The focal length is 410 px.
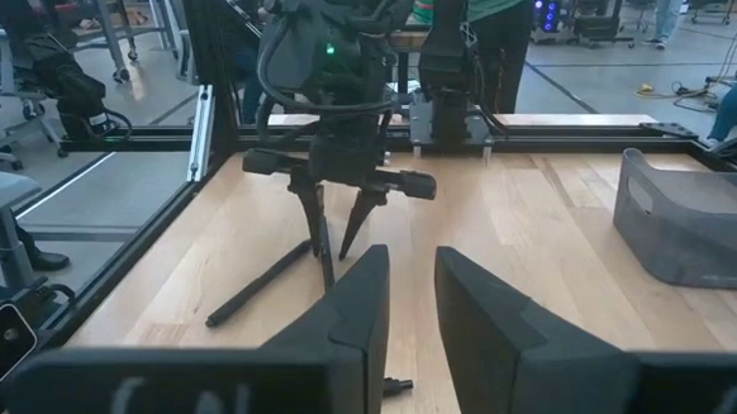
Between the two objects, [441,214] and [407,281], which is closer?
[407,281]

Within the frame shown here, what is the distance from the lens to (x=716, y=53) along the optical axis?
173.17 inches

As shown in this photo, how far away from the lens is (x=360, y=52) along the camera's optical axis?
1.095ft

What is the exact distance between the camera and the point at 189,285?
392 mm

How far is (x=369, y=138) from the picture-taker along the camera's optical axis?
0.362m

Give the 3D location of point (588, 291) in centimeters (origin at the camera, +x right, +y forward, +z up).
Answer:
(19.9, 36.7, -7.7)

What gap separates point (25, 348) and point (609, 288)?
477 millimetres

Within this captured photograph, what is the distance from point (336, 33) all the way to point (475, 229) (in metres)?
0.258

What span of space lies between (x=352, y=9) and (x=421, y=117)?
37.5cm

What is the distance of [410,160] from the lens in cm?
62.9

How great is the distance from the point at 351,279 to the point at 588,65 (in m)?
5.159

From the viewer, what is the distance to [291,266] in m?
0.414

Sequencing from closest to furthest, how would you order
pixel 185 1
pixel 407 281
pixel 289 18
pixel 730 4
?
1. pixel 289 18
2. pixel 407 281
3. pixel 185 1
4. pixel 730 4

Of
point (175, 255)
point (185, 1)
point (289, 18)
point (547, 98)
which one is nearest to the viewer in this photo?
point (289, 18)

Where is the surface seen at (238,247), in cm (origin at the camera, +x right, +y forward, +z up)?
(-13.9, 44.5, -4.3)

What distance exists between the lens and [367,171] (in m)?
0.361

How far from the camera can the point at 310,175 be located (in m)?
0.366

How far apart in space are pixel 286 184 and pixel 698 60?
5.498 meters

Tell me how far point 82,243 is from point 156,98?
6.748 feet

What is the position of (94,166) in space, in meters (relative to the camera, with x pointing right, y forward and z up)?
(-1.829, 2.756, 0.271)

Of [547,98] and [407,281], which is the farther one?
[547,98]

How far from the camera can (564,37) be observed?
16.389ft

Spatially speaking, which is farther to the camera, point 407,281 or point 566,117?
point 566,117
